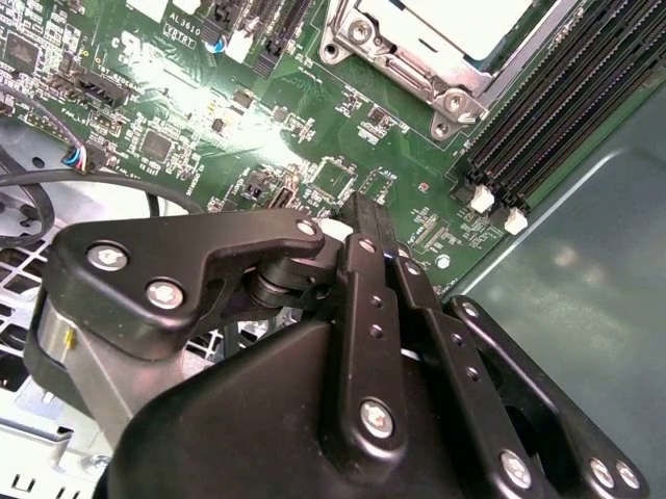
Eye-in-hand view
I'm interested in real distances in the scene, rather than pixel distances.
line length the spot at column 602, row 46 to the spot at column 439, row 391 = 6 inches
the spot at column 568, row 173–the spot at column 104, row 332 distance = 8 inches
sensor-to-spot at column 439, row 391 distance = 3 inches
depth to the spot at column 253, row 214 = 4 inches
